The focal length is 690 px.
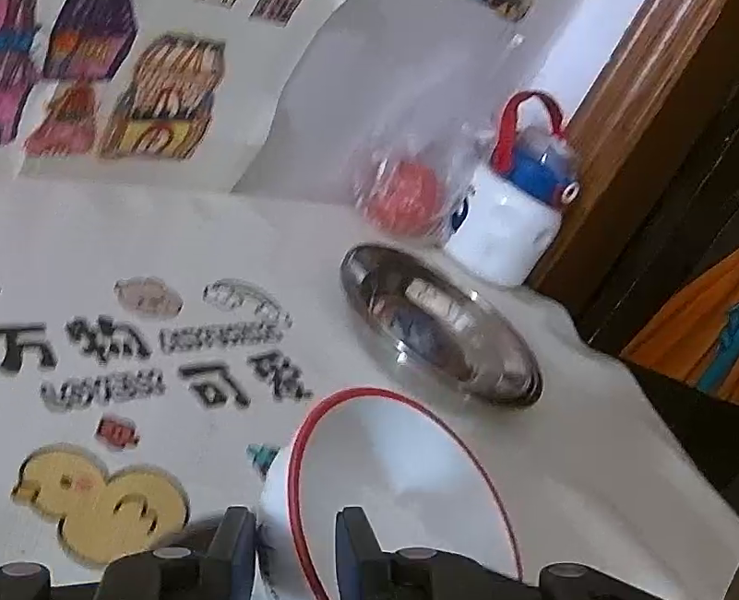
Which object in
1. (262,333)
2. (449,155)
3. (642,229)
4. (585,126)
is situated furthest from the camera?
(642,229)

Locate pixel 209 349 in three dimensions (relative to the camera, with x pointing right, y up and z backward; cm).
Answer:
(-8.7, -2.7, -36.9)

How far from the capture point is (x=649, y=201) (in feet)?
2.753

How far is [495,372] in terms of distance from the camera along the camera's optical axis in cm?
49.2

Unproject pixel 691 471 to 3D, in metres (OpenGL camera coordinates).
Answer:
(0.314, -0.157, -0.601)

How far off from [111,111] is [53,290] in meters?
0.154

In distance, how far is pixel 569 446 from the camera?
19.74 inches

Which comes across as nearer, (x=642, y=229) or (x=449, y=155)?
(x=449, y=155)

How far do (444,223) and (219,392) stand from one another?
14.76 inches

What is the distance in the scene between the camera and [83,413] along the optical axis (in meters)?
0.281

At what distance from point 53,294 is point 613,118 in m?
0.597

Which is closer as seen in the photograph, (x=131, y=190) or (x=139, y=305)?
(x=139, y=305)

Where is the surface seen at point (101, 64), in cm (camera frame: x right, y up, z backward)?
(-16.8, 15.5, -40.2)

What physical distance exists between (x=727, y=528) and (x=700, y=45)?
0.487m

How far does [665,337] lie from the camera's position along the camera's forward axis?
41.55 inches

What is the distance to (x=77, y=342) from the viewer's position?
12.44 inches

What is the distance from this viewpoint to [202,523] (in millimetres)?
248

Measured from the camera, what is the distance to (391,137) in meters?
0.638

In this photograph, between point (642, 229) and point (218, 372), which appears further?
point (642, 229)

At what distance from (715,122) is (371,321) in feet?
2.151

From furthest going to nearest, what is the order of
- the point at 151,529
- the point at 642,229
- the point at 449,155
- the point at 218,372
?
the point at 642,229 → the point at 449,155 → the point at 218,372 → the point at 151,529

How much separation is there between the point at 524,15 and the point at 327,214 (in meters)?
0.300

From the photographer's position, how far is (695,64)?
0.667 m
